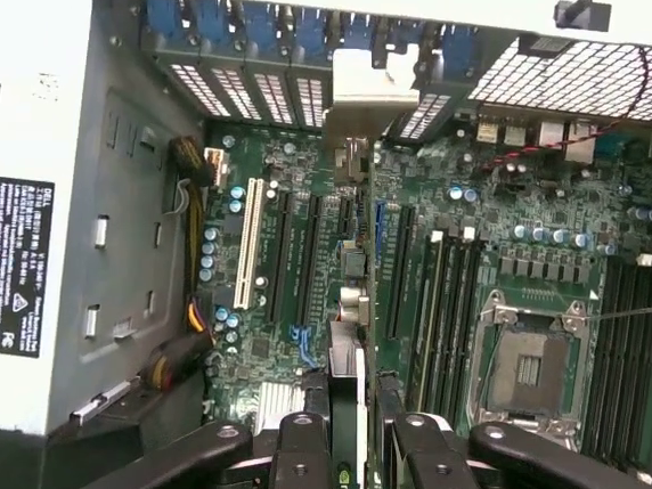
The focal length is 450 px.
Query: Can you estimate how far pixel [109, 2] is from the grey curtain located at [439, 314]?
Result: not in this picture
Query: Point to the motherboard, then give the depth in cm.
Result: [508, 239], 30.2 cm
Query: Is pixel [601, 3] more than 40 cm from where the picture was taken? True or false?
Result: false
